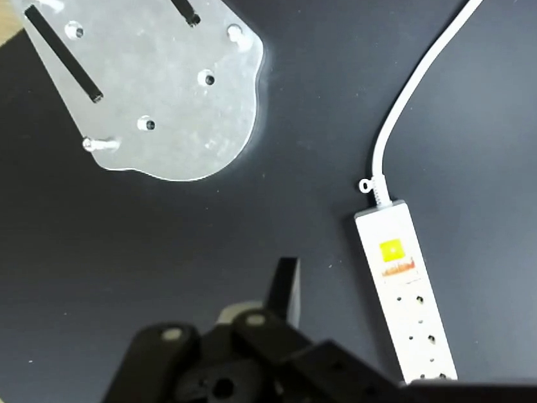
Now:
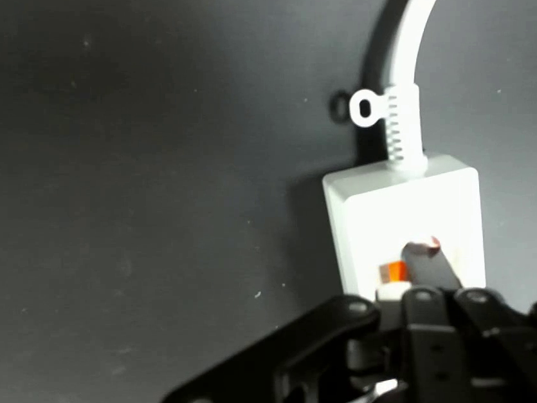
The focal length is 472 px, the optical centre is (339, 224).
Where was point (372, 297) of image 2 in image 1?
[374, 259]
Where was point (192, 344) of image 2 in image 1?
[307, 288]
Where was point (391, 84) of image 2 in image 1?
[373, 175]
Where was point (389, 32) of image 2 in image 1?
[374, 154]
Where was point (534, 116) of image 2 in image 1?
[447, 179]
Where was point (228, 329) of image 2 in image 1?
[321, 281]
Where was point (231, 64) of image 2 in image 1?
[314, 174]
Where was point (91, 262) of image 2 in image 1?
[268, 253]
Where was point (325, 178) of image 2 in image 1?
[355, 215]
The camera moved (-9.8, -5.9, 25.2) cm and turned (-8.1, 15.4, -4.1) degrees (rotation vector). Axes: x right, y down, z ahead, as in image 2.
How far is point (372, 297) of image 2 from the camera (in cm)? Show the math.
In image 1: (374, 259)
Lens distortion: small
With the camera's turn undone = (374, 259) rotated by (8.1, -15.4, 4.1) degrees = (246, 190)
Shift in x = 246 - 372 = -126 px
Pixels from centre = 246 - 339 = -93 px
Depth = (focal length * move right - pixels from centre * move ahead) / shift = (472 * (-9.8) - (-93) * 25.2) / (-126) = (-4625.6 - (-2343.6)) / (-126) = -2282 / (-126) = 18.1 cm
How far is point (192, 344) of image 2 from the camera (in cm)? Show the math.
In image 1: (307, 288)
Lens distortion: small
With the camera's turn undone = (307, 288) rotated by (8.1, -15.4, 4.1) degrees = (172, 215)
Shift in y = 215 - 344 = -129 px
Pixels from centre = 215 - 224 = -9 px
Depth = (focal length * move down - pixels from centre * move ahead) / shift = (472 * (-5.9) - (-9) * 25.2) / (-129) = (-2784.8 - (-226.8)) / (-129) = -2558 / (-129) = 19.8 cm
